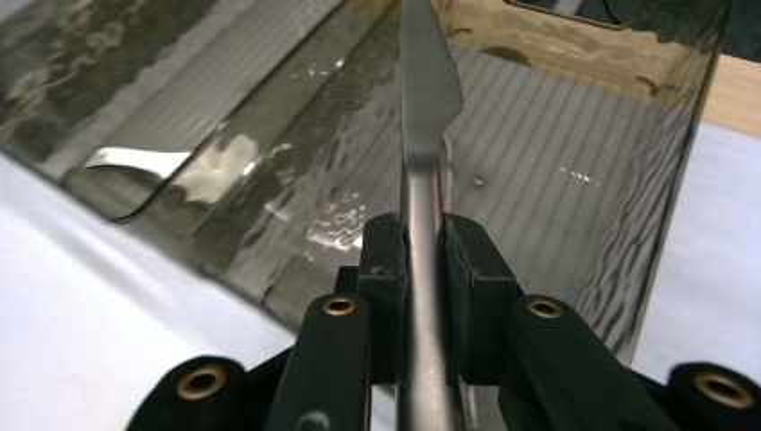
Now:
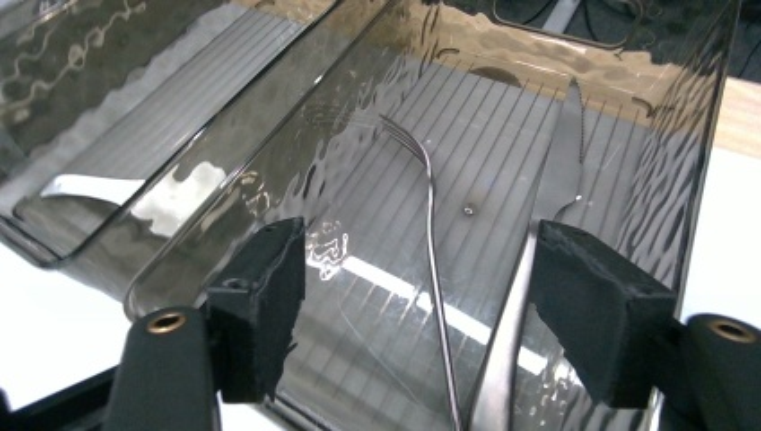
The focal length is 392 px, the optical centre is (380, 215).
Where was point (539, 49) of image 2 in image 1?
[549, 29]
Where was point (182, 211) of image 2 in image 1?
[222, 180]
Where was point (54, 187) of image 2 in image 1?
[98, 158]
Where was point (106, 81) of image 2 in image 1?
[140, 58]
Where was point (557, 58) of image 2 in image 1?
[566, 38]
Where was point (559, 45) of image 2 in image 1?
[567, 26]
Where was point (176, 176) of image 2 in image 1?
[215, 149]
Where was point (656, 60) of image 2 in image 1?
[661, 39]
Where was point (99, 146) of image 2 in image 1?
[134, 120]
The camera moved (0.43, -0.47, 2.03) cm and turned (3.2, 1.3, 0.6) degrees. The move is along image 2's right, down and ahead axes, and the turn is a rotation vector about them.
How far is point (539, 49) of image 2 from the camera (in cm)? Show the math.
Match in image 1: (549, 29)
Lens distortion: small
Corrected for the turn = (549, 29) rotated by (-3.2, -1.3, -0.6) degrees = (533, 55)
Shift in x = 533 - 539 = -6 px, too small to triangulate
Estimated depth ≈ 25.8 cm
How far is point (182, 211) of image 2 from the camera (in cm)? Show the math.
Match in image 1: (222, 180)
Lens distortion: small
Corrected for the turn = (222, 180) rotated by (-3.2, -1.3, -0.6) degrees = (212, 203)
Shift in x = 212 - 182 = 30 px
Pixels from centre = 212 - 380 = -168 px
Depth = (focal length · move right - pixels from centre · move ahead) / shift = (392 · 0.43 - (-168) · 2.03) / 30 = (168.56 - (-341.04)) / 30 = 509.6 / 30 = 17.0 cm
